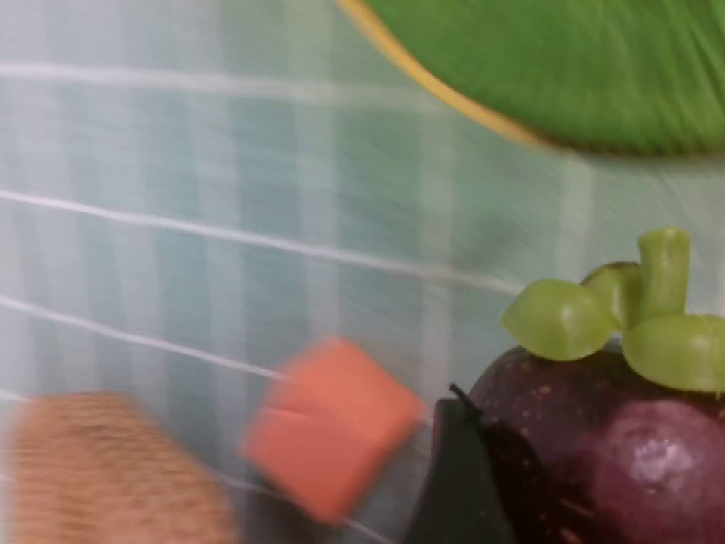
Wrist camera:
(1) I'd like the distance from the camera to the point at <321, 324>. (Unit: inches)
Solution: 10 inches
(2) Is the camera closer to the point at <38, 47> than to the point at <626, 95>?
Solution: nope
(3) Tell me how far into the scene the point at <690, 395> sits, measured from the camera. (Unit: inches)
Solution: 4 inches
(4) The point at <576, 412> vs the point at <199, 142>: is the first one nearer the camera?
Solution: yep
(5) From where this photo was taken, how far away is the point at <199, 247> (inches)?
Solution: 11 inches
